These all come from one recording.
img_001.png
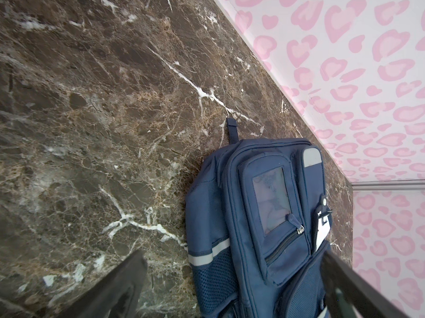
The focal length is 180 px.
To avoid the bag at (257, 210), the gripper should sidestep left.
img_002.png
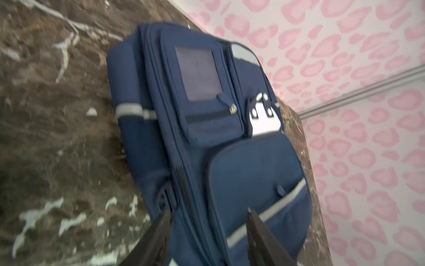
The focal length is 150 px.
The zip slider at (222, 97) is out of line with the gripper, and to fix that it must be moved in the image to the left.
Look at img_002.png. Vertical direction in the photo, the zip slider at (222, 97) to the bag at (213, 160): down.
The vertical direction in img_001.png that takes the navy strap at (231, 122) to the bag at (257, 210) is down.
